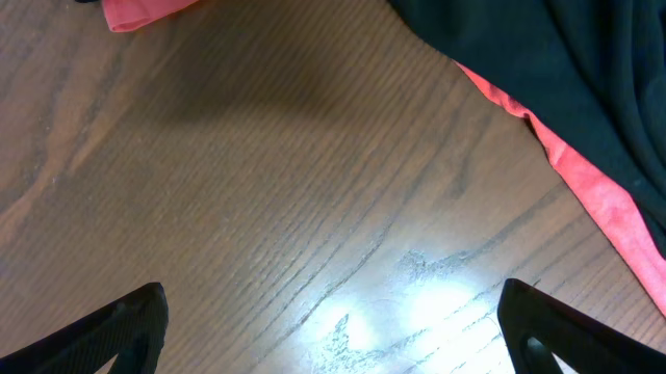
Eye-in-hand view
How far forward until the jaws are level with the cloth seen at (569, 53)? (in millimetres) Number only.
123

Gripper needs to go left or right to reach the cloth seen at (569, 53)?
right

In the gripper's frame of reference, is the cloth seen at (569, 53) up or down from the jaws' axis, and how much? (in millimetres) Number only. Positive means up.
61

